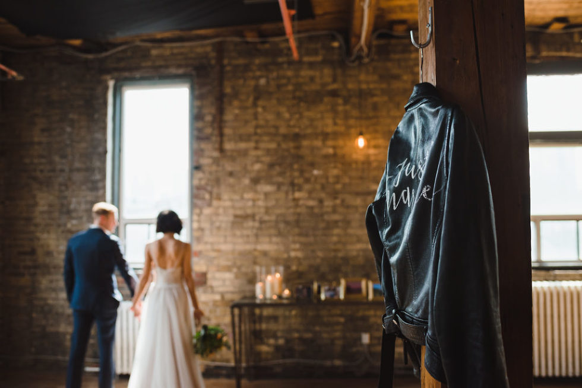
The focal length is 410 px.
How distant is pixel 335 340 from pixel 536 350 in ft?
7.06

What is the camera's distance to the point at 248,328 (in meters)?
4.79

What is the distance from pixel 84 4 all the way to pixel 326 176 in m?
2.93

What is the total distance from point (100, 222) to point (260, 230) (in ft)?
5.67

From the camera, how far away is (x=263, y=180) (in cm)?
491

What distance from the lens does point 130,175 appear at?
17.1 feet

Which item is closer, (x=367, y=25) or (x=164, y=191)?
(x=367, y=25)

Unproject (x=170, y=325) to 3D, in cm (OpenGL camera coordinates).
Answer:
(-112, -122, -382)

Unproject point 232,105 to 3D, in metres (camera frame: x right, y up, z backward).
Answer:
(-0.71, 1.07, -4.98)

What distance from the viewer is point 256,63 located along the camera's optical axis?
16.4 ft

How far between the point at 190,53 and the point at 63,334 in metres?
3.80

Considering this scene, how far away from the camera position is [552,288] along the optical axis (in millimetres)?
4461

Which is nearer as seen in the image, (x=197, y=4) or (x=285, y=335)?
(x=197, y=4)

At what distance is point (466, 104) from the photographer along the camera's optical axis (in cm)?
143

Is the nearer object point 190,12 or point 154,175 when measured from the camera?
point 190,12

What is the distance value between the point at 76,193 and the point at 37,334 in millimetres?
1803

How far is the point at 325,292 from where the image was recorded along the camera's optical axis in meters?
4.46

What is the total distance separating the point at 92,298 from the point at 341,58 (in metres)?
3.72

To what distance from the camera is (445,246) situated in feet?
3.66

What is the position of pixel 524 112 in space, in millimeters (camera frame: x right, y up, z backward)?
(807, 282, -1422)

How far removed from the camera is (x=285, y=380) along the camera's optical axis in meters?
4.62
